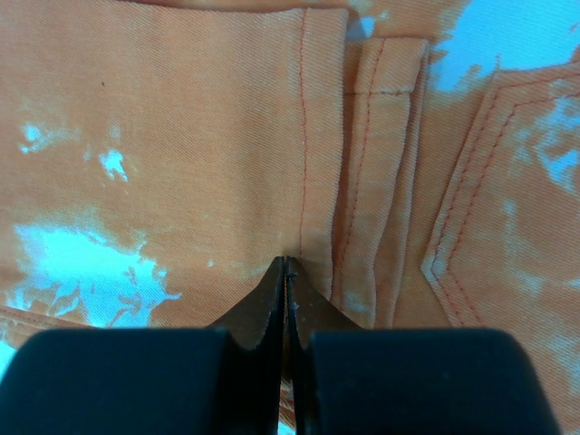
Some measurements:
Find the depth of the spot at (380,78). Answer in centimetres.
It's roughly 12.2 centimetres from the lens.

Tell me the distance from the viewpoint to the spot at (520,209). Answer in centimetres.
Approximately 12.1 centimetres.

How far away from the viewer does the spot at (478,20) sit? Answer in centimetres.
It's roughly 11.1 centimetres from the lens.

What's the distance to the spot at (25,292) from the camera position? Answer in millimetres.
The depth is 183 millimetres.

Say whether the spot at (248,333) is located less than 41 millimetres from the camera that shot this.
no

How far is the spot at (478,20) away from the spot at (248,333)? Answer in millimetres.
I get 117 millimetres.

